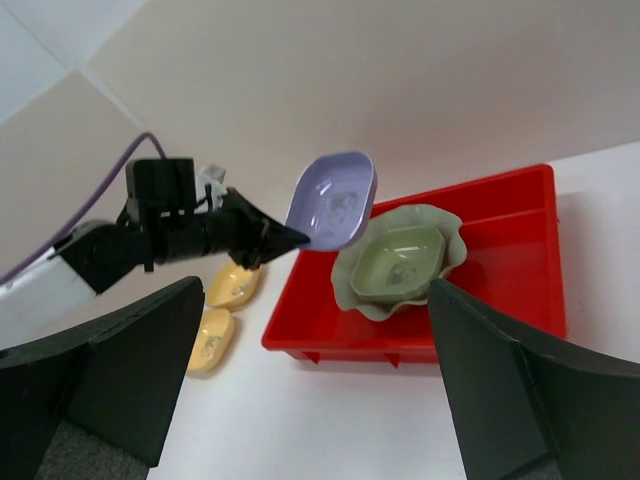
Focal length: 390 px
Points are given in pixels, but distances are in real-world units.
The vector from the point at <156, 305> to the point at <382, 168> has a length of 706 millimetres.
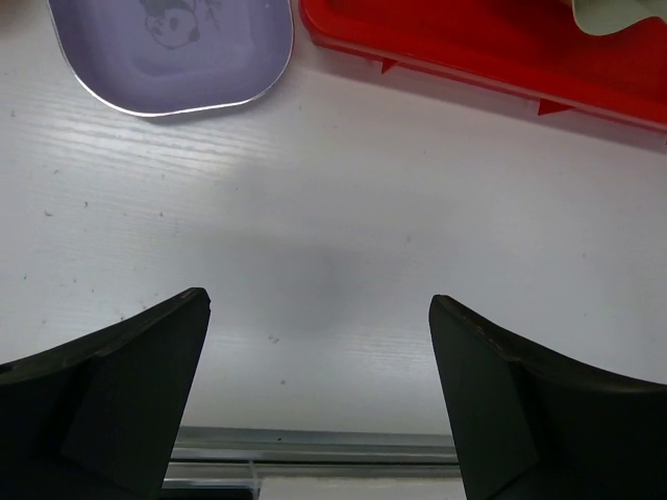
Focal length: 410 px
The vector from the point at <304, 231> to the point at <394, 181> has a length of 85 millimetres.
